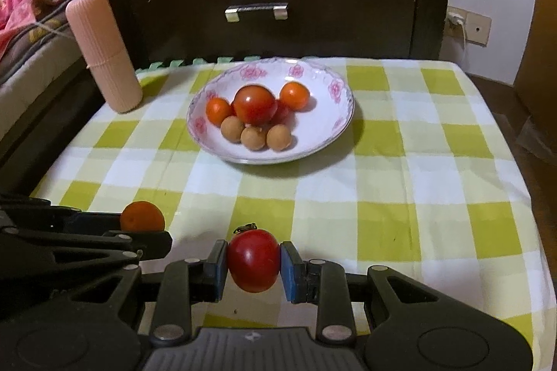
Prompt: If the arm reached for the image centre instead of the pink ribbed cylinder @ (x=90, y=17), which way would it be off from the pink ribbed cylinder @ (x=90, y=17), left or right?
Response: right

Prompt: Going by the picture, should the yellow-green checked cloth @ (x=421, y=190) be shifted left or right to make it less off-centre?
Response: left

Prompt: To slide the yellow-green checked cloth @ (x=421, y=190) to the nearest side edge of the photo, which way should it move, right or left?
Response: right

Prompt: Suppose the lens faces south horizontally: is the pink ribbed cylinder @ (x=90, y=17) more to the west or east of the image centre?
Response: east

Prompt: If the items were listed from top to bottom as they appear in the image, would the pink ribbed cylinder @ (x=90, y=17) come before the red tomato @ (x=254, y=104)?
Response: yes

